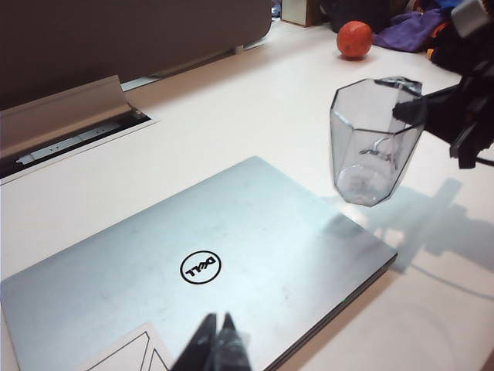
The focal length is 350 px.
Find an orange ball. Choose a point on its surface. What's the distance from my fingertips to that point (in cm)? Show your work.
Where the fingertips would meet: at (219, 327), depth ≈ 9.5 cm
Orange ball: at (354, 39), depth ≈ 75.1 cm
Forward = object depth - fingertip depth = 75.1 - 9.5 = 65.6 cm
Right of the fingertips ≈ 22.4 cm
Down from the fingertips ≈ -35.2 cm
Straight-line distance = sqrt(forward^2 + right^2 + down^2) = sqrt(65.6^2 + 22.4^2 + (-35.2)^2) = 77.7 cm
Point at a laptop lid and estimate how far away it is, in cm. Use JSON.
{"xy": [232, 247], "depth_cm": 35.9}
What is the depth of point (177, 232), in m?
0.379
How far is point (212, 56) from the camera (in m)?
0.821
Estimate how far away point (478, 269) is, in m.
0.352
